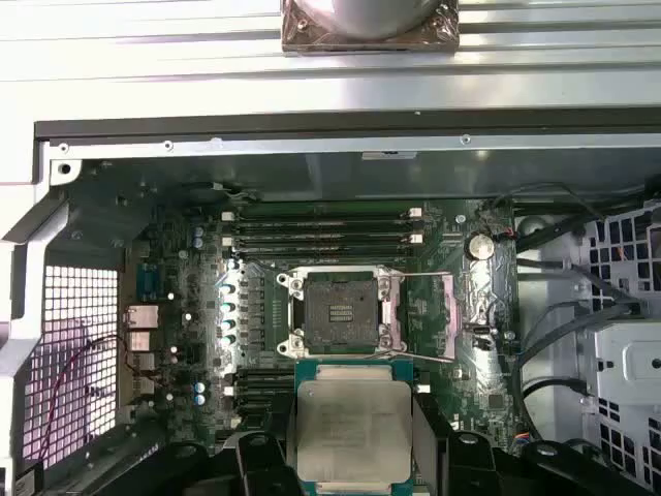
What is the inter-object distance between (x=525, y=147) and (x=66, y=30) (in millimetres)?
407

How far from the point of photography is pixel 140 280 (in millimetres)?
323

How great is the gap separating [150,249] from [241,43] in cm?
20.3

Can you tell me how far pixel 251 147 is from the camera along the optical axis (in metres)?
0.189

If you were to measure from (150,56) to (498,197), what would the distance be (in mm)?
330

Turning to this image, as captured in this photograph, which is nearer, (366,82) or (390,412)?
(390,412)

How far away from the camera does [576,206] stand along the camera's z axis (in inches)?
13.55

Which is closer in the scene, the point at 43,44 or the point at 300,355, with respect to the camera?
the point at 300,355

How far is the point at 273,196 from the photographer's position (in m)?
0.336

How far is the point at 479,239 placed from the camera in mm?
327

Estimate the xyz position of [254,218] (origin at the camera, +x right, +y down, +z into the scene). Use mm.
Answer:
(-60, -28, 334)

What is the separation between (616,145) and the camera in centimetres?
18.5

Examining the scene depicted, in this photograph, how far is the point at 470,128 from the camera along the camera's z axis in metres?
0.187

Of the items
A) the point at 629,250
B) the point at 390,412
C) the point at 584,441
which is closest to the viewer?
the point at 390,412

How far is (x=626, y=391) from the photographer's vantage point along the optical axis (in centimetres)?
24.2

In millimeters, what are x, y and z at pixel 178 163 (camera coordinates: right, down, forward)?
(-89, -53, 242)

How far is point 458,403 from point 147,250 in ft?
0.886
